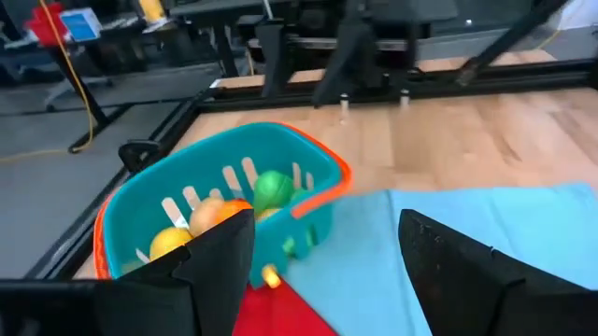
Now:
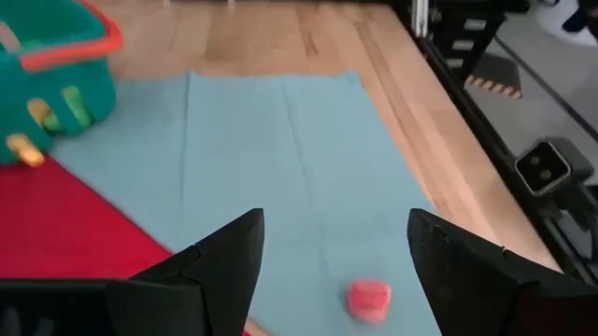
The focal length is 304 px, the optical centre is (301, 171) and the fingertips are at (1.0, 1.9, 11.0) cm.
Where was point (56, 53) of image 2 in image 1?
[314, 201]
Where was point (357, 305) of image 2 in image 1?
out of view
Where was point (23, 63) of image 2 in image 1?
[293, 213]
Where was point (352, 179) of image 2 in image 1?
out of view
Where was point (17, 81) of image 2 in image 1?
[284, 227]
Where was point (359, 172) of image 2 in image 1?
out of view
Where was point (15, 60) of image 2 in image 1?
[289, 212]
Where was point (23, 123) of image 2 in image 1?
[276, 255]
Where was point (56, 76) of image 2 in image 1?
[307, 216]
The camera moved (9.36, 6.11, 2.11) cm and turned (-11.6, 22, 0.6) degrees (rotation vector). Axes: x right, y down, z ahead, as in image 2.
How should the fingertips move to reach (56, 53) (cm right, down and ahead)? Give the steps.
Match in image 1: (314, 201)
Lens distortion: small
Corrected for the turn = (314, 201) rotated by (11.6, -22, -0.6) degrees = (193, 139)
Shift in x = 193 - 56 = 137 px
Pixels from centre = 193 - 301 = -108 px
Depth = (focal length * move right - pixels from centre * move ahead) / shift = (304 * 9.36 - (-108) * 2.11) / 137 = (2845.44 - (-227.88)) / 137 = 3073.32 / 137 = 22.4 cm
Right of the camera ≈ -18.4 cm
Down from the camera ≈ -8.8 cm
From the fingertips = (right, down, depth) - fingertips = (-18.4, -8.8, 22.4) - (1.0, 1.9, 11.0) = (-19.4, -10.7, 11.4) cm
Is that point where the fingertips would close? no
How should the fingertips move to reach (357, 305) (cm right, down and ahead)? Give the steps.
Match in image 1: out of view, so can't triangulate
Estimated depth ≈ 20.7 cm
Right of the camera = (x - centre x) * depth / focal length = (357 - 301) * 20.7 / 304 = 3.8 cm
Down from the camera = (y - centre y) * depth / focal length = (305 - 171) * 20.7 / 304 = 9.1 cm
From the fingertips = (right, down, depth) - fingertips = (3.8, 9.1, 20.7) - (1.0, 1.9, 11.0) = (2.8, 7.2, 9.7) cm
Is that point where the fingertips would close? no
